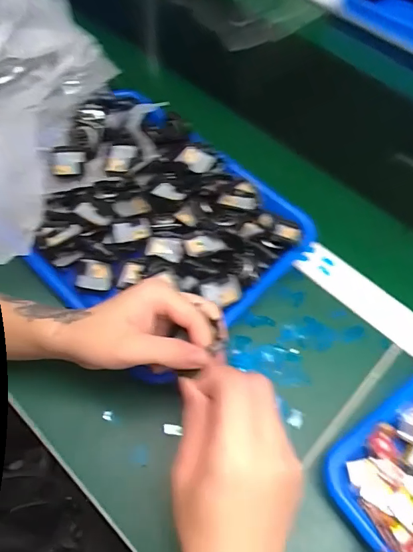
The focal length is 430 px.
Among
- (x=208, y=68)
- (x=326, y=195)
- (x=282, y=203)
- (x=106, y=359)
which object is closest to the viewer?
(x=106, y=359)

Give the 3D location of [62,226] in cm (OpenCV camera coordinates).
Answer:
(-15.8, -5.4, 47.3)

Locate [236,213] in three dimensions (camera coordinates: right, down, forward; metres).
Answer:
(0.032, -0.068, 0.463)

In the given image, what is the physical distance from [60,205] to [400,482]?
0.432 metres

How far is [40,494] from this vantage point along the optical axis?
43.0cm

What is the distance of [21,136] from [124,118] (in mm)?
119

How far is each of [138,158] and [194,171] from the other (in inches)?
2.66

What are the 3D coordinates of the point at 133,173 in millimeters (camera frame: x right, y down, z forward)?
(-84, -116, 491)

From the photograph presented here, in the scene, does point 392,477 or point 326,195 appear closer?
point 392,477

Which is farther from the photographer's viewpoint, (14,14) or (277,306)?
(14,14)

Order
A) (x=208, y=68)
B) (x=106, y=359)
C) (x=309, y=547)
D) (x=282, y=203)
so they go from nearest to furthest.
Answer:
(x=106, y=359) < (x=309, y=547) < (x=282, y=203) < (x=208, y=68)

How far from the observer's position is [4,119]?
49.3cm

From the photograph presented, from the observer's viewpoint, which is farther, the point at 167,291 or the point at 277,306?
the point at 277,306

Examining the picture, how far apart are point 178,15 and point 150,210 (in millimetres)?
784

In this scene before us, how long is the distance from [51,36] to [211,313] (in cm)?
39.5

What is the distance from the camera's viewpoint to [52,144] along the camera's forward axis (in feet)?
1.632

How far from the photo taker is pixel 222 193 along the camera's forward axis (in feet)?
1.589

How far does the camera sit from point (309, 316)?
17.69 inches

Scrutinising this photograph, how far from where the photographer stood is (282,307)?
1.469 ft

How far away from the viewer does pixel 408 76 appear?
75.7 centimetres

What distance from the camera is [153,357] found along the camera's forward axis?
309 millimetres

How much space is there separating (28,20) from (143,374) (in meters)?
0.428

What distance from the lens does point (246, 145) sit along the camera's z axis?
2.385 feet
